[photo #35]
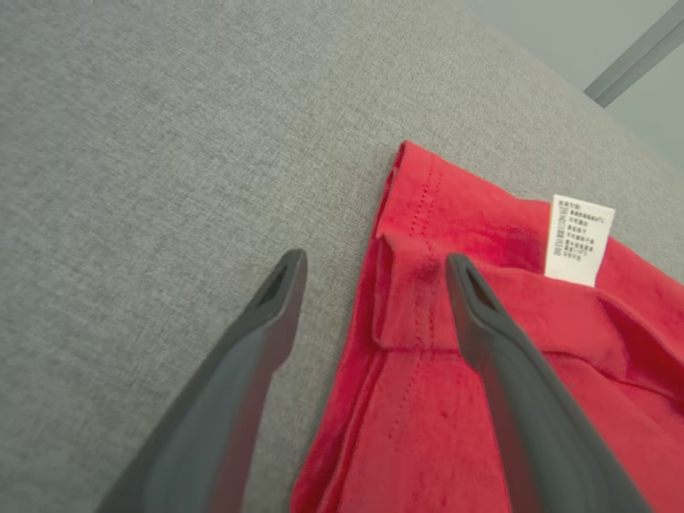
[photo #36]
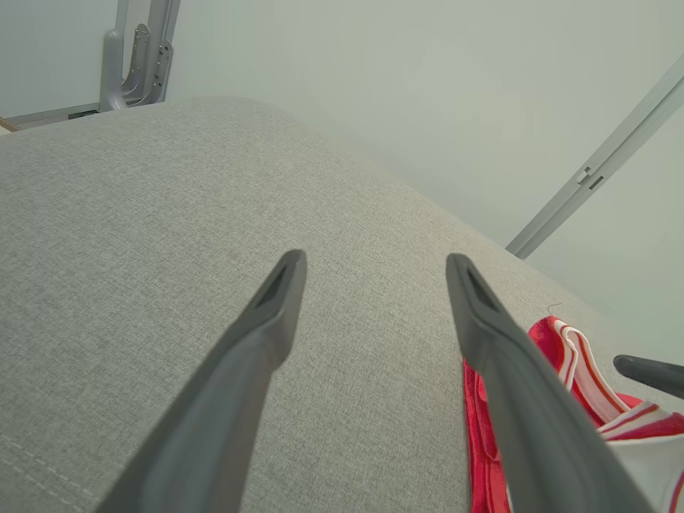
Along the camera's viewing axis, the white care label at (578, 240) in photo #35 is 12 centimeters out.
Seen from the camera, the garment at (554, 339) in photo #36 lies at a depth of 26 centimeters.
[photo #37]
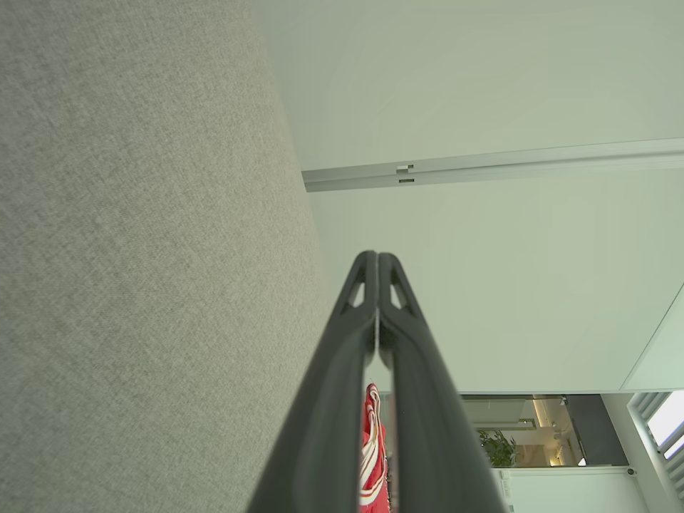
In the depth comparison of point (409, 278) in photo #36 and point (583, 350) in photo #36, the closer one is point (583, 350) in photo #36.
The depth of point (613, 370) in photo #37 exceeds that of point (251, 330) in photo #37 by 90 centimeters.
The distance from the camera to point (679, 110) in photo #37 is 58 centimeters.
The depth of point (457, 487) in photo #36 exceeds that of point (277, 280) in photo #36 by 11 centimeters.
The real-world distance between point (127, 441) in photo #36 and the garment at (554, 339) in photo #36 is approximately 28 centimeters.
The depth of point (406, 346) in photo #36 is 26 centimeters.
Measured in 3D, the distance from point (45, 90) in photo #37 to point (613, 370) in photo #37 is 157 centimeters.
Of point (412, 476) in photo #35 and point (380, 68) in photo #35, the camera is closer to point (412, 476) in photo #35.
